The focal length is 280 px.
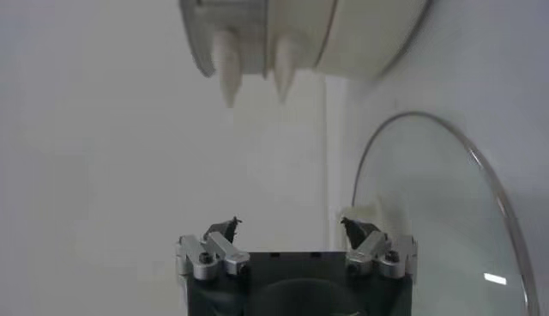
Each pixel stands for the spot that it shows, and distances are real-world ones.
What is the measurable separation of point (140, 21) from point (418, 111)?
0.629 metres

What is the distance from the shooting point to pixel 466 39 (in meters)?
0.222

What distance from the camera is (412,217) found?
28.9cm

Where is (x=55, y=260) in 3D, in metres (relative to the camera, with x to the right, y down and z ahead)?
(-0.429, 0.191, 0.549)

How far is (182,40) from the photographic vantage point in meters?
0.642

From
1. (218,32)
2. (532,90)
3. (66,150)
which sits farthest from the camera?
(66,150)

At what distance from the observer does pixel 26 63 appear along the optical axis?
581mm

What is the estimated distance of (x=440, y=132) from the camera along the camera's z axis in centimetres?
24.9

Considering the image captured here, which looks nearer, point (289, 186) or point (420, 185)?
point (420, 185)

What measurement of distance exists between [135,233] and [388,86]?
1.764 ft

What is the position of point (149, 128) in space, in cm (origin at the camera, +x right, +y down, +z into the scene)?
(-26.8, -7.3, 60.4)

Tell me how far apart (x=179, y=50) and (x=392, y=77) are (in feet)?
1.607

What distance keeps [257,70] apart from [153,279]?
0.482 m

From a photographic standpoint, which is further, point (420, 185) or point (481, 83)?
point (420, 185)

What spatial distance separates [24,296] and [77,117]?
35.8cm

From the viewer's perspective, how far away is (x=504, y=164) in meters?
0.190

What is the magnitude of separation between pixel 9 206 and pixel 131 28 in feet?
1.438

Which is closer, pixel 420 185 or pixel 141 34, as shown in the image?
pixel 420 185

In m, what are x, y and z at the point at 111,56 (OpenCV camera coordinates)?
(-0.354, -0.231, 0.612)

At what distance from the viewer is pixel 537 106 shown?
0.172 metres

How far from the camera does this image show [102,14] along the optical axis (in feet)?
2.037

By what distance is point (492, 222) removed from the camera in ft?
0.641

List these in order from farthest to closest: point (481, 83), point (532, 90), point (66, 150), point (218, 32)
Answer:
point (66, 150), point (218, 32), point (481, 83), point (532, 90)
